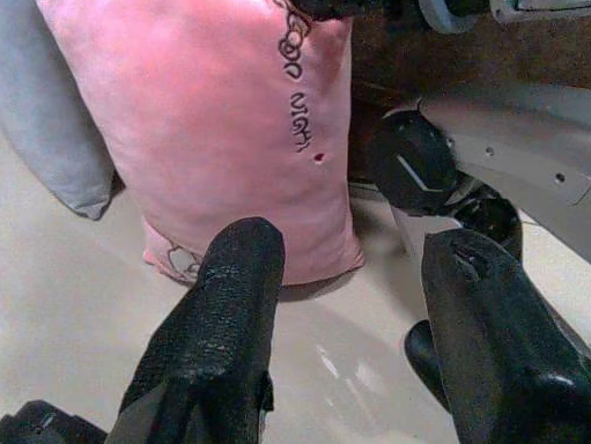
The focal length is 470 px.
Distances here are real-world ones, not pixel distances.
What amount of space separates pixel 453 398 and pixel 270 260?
4.0 centimetres

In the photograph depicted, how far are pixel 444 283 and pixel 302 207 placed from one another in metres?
0.362

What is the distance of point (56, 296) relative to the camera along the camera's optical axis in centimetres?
58.4

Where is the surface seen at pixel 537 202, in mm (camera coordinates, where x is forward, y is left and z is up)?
(288, -151, 12)

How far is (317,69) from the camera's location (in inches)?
14.70

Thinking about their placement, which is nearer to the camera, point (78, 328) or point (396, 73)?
point (396, 73)

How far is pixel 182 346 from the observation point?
0.211 feet

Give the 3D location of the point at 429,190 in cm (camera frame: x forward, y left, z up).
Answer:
(35.0, -10.1, 2.4)

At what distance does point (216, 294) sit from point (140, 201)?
453 millimetres

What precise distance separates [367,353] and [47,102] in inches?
18.26

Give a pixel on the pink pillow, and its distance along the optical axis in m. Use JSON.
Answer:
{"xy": [204, 103], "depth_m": 0.387}

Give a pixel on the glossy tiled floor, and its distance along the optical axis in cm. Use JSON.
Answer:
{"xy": [42, 278], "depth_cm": 59.5}

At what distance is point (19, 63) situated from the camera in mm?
486

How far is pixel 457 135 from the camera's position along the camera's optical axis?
328 mm

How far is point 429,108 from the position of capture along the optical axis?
1.143ft

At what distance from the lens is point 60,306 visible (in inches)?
22.75

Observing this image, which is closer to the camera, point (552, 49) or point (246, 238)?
point (246, 238)

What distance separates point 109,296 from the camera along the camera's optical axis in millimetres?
587

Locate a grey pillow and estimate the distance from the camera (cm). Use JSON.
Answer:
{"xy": [19, 71], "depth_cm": 49.2}
